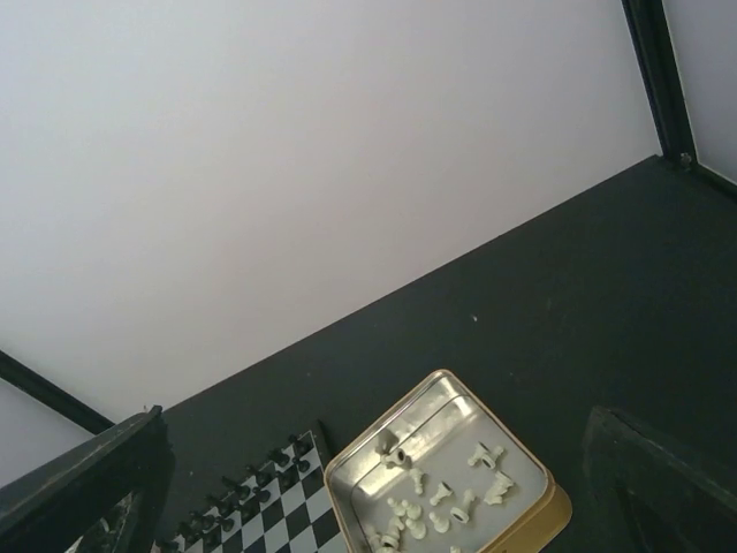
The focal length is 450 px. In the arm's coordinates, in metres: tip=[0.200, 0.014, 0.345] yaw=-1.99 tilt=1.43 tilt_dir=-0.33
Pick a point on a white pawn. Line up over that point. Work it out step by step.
White pawn: pixel (441, 523)
Where the gripper would land: below the picture
Offset right in the picture ≈ -0.135 m
Offset up in the picture ≈ 0.152 m
Picture right, in the arm's axes = (cos(yaw), sin(yaw)) = (cos(-1.99), sin(-1.99)) = (-0.407, -0.913)
Picture up, in the arm's axes = (-sin(yaw), cos(yaw)) = (0.913, -0.407)
Move = offset right · picture right + offset up · picture up = -0.135 · (-0.407, -0.913) + 0.152 · (0.913, -0.407) = (0.194, 0.061) m
New position = tip + move = (0.200, 0.014) + (0.194, 0.061) = (0.394, 0.075) m
Distance to move = √(0.194² + 0.061²) = 0.203 m
Already lined up (within 0.02 m)? 0.203 ≥ 0.02, so no
